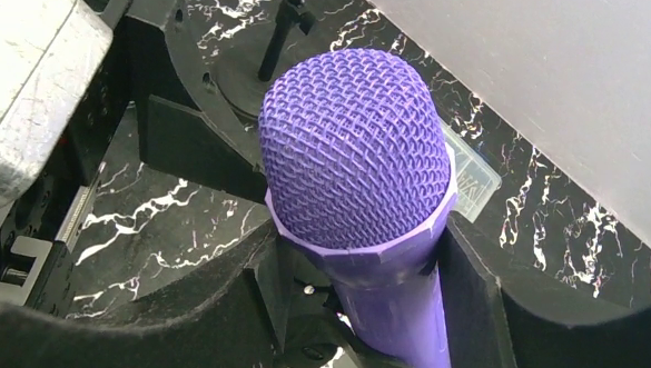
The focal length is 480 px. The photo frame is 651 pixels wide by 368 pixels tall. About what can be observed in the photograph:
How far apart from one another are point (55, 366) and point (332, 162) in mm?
69

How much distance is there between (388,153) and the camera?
0.10 m

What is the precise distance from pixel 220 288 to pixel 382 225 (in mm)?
40

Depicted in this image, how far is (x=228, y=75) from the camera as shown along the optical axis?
57.0cm

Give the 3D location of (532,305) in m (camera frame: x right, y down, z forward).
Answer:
(0.031, 0.018, 0.070)

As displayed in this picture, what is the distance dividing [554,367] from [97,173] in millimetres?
183

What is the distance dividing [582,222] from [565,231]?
0.05 metres

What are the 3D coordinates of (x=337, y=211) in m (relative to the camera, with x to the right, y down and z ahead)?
(0.003, 0.006, 0.109)

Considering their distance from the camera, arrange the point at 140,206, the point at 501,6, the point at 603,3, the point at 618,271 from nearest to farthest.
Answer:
the point at 140,206
the point at 603,3
the point at 501,6
the point at 618,271

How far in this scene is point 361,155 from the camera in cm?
10.4

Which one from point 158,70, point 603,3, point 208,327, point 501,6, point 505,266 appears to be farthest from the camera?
point 501,6

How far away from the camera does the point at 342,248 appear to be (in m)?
0.11

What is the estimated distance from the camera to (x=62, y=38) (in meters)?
0.09

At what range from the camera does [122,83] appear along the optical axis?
0.17 m

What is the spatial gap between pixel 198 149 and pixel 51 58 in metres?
0.12

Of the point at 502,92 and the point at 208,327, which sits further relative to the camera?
the point at 502,92

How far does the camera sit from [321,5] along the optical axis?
701 millimetres

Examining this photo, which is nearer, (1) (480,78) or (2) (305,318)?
(2) (305,318)

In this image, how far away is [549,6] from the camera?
1.968 ft

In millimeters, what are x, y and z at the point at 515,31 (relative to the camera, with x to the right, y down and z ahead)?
(269, -215, 648)

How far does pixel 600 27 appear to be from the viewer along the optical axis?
1.908ft

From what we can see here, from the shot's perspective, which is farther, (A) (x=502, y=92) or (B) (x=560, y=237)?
(A) (x=502, y=92)

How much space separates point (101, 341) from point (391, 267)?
8.2 centimetres
